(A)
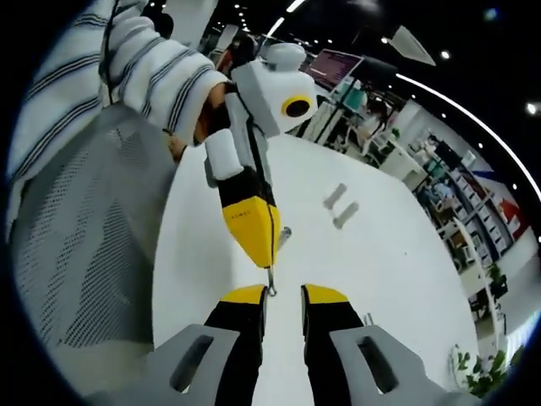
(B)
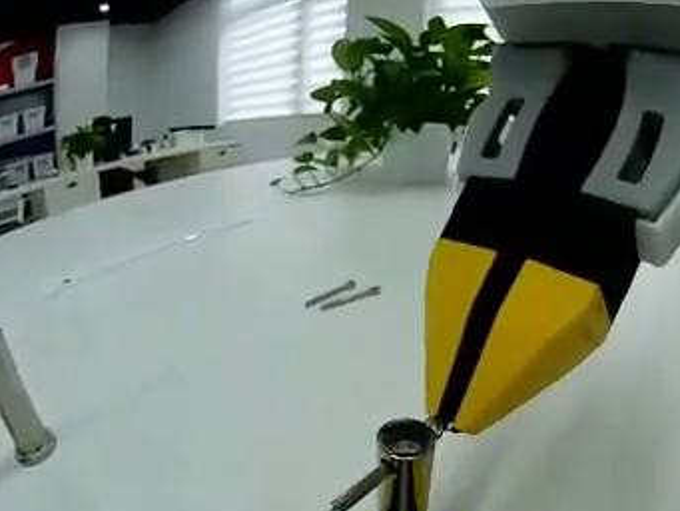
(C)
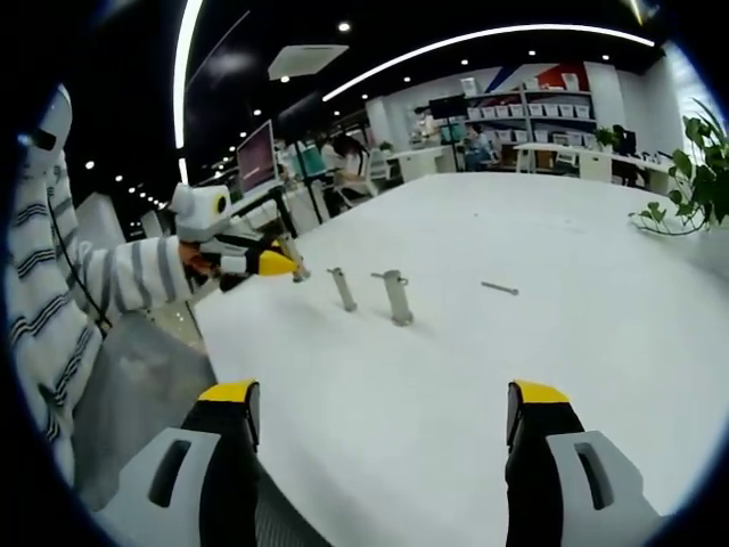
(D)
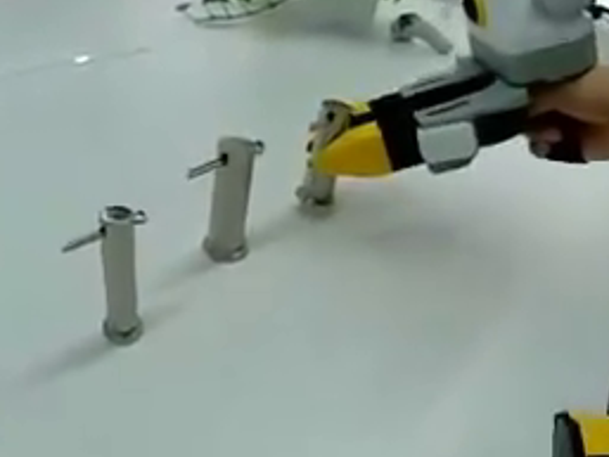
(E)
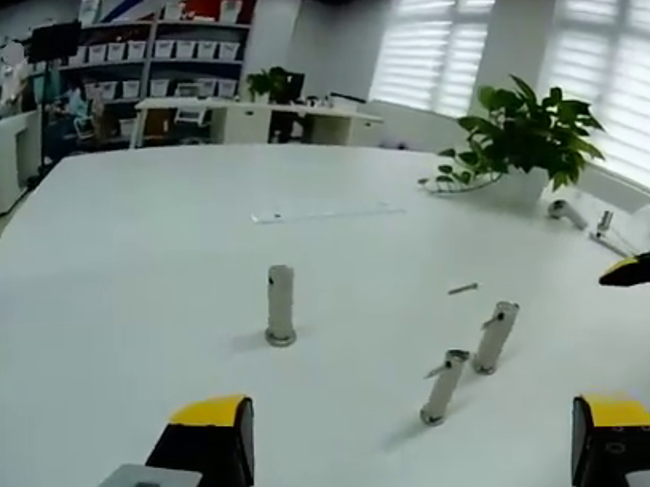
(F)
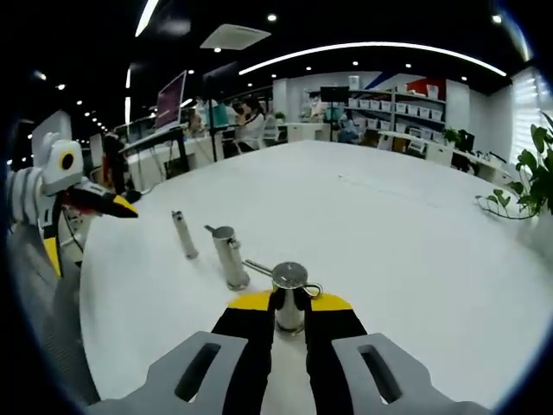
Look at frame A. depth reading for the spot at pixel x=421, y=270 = 401mm
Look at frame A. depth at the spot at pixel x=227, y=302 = 82mm
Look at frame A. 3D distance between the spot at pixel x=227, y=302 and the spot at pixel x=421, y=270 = 586mm
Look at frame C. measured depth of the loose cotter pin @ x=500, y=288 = 281mm
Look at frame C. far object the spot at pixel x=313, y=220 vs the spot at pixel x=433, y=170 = The spot at pixel x=433, y=170
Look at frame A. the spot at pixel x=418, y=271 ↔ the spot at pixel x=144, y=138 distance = 721mm
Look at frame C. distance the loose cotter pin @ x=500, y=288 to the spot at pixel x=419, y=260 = 153mm
